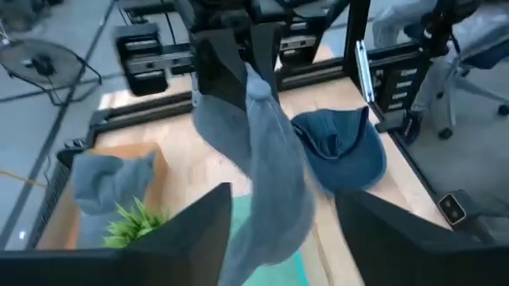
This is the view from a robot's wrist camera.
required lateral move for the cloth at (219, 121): left
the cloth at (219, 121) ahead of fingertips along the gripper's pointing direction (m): 0.115
